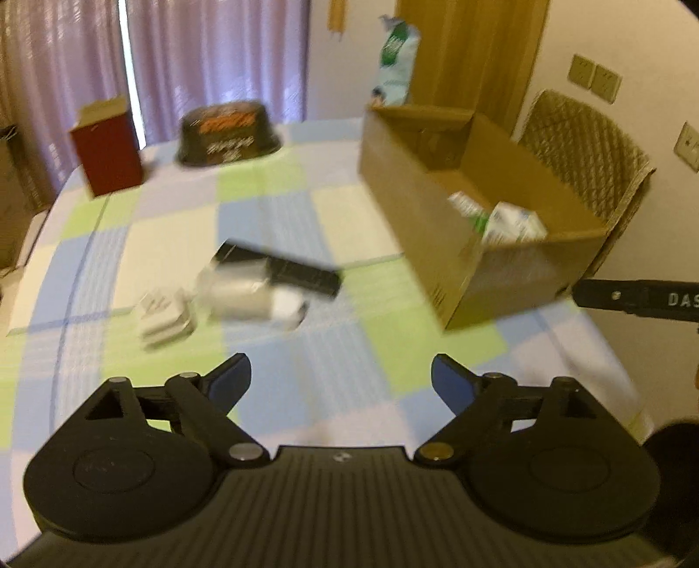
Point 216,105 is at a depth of 0.52 meters.
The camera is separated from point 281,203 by 0.47 meters.
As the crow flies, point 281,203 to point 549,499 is 0.48 meters.
